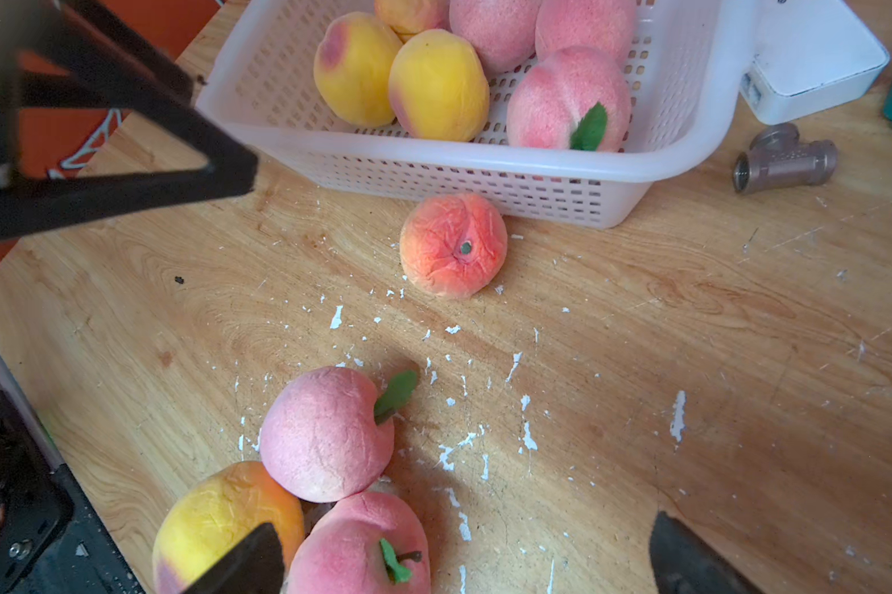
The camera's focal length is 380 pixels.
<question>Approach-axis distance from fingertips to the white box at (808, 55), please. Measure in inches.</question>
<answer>9.7 inches</answer>
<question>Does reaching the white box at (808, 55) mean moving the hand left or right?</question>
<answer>right</answer>
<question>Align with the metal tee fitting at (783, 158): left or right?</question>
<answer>right</answer>
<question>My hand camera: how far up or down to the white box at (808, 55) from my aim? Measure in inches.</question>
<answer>up 4.9 inches</answer>
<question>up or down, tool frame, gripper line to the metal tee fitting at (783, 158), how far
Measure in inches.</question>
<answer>up 2.7 inches</answer>
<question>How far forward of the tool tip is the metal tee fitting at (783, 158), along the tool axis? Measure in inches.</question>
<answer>7.7 inches</answer>
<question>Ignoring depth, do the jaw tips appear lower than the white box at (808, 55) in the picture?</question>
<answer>yes</answer>
